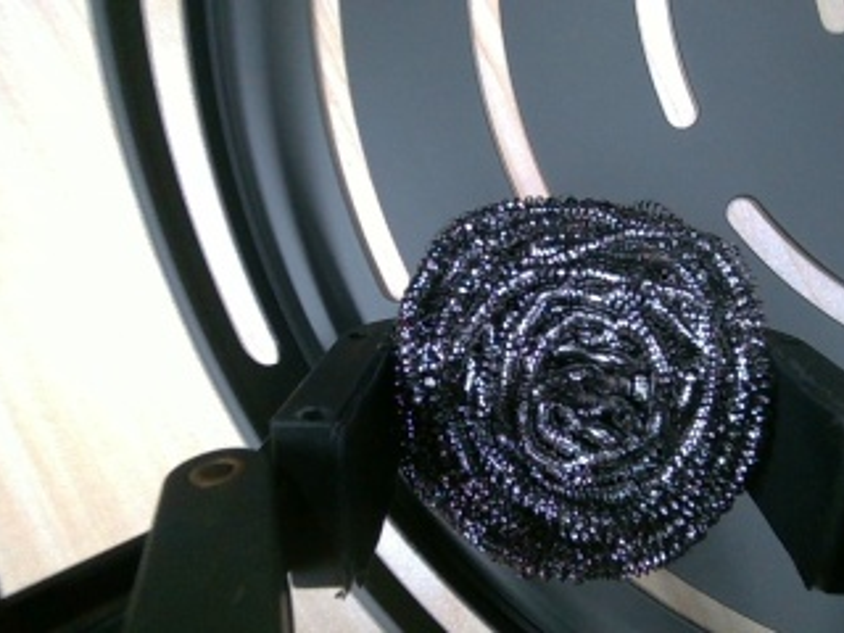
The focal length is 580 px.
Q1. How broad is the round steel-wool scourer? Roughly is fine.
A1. ~5 cm

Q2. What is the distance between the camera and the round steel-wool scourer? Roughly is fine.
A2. ~8 cm

